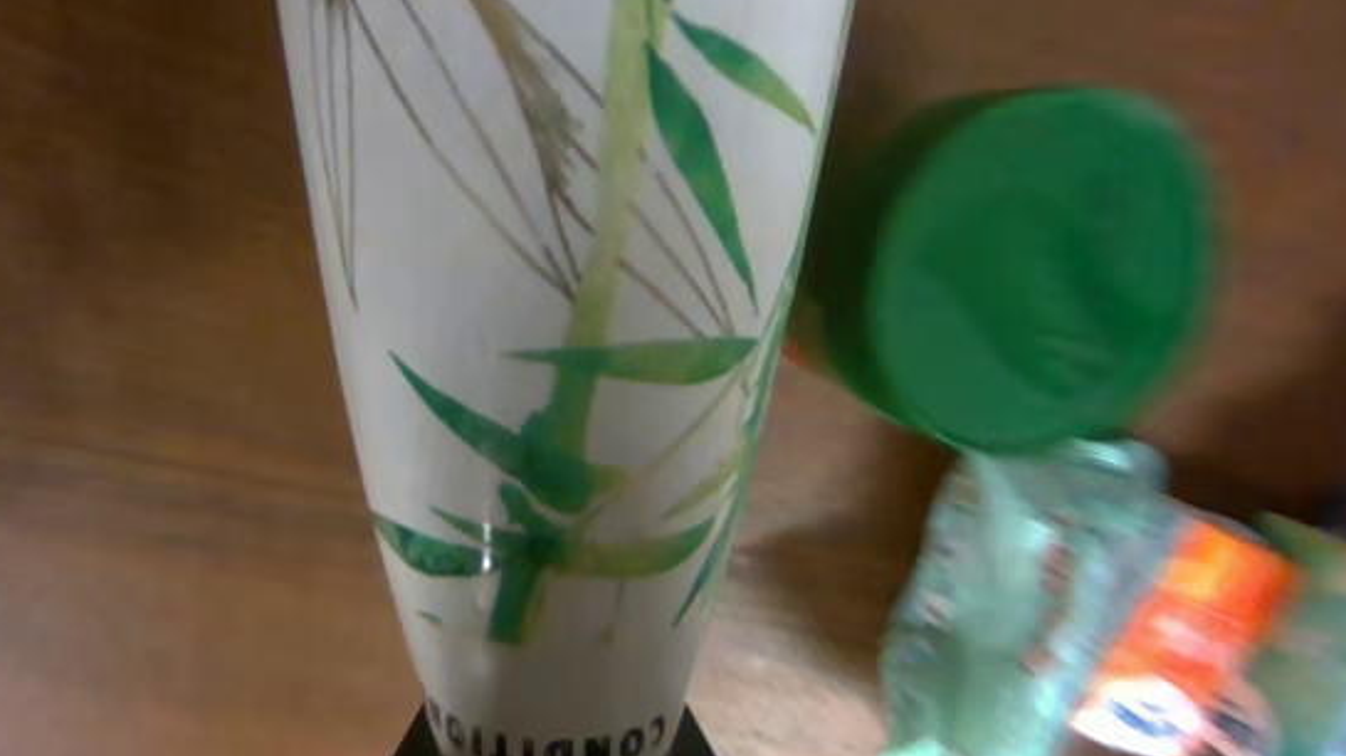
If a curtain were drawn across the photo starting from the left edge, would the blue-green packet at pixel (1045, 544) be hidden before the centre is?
no
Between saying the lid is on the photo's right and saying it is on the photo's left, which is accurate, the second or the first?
the first
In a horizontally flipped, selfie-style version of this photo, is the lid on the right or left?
left
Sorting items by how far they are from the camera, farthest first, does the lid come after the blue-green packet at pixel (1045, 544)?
yes
